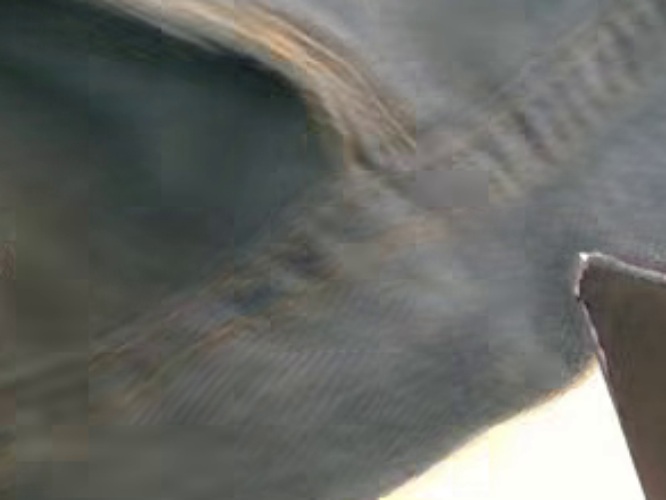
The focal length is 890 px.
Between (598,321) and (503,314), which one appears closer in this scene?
(598,321)

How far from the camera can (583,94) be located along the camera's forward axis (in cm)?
14.5

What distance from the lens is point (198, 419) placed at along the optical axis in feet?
0.438

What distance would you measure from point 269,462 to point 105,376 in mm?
27

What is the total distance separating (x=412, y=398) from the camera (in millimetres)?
132

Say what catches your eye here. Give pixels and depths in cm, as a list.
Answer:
- denim [257,12]: 12.6 cm

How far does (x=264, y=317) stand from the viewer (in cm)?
12.6

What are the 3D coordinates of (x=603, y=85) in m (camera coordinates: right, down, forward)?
(0.044, -0.027, 0.147)

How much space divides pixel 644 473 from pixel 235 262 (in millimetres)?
56

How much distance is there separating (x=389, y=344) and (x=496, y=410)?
0.020m

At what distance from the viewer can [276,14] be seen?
5.02 inches

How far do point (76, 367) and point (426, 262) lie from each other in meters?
0.055

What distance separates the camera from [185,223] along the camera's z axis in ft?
0.403

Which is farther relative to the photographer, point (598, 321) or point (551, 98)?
point (551, 98)

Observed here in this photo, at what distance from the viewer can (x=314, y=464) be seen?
0.131m

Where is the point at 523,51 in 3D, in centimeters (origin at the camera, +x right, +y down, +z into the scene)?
(3.1, -3.2, 14.5)

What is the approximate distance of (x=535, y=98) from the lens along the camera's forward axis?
5.64 inches
